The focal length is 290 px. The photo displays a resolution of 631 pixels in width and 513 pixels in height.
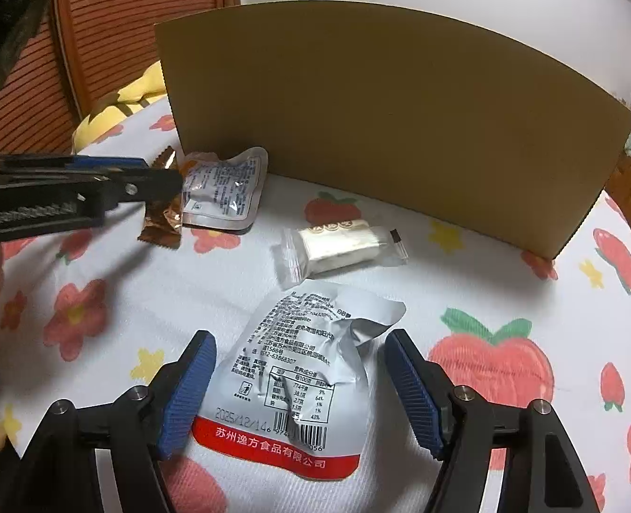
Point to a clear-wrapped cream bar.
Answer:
(339, 243)

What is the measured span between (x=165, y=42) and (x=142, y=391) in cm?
21.1

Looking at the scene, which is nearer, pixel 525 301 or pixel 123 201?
pixel 123 201

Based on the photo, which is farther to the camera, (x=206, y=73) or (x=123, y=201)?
(x=206, y=73)

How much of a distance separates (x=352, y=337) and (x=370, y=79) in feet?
0.407

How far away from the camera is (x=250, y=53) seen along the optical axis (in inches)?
5.34

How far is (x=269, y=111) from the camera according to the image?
0.542ft

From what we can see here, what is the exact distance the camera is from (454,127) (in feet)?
0.425

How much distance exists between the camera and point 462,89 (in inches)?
4.39

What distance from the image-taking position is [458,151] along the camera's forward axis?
139mm

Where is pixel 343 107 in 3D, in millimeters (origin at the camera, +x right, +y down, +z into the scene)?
(16, -83, 147)

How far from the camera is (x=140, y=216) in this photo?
179 mm

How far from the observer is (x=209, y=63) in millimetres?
148

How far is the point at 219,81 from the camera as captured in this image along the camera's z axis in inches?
6.18

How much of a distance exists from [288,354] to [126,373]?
8.2cm

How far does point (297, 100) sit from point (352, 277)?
0.347ft

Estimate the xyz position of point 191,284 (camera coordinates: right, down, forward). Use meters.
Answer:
(-0.065, 0.015, 0.144)
